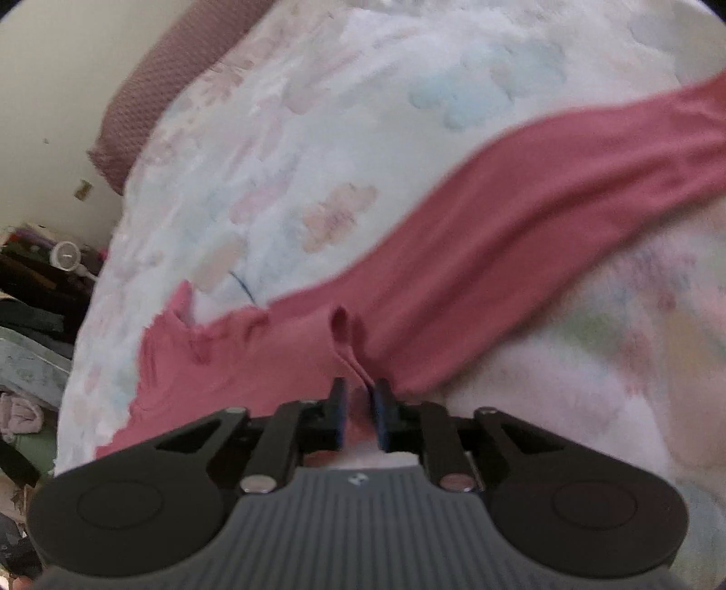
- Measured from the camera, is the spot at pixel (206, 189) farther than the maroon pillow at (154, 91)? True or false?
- False.
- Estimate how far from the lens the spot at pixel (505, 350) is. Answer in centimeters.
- That's 15.0 centimeters.
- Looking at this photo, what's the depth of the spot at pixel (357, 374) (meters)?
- About 0.157 meters.
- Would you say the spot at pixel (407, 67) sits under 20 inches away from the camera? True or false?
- True.
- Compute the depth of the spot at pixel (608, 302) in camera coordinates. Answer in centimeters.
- That's 12.5 centimeters.
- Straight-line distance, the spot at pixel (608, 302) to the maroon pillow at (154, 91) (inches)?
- ~79.6 inches
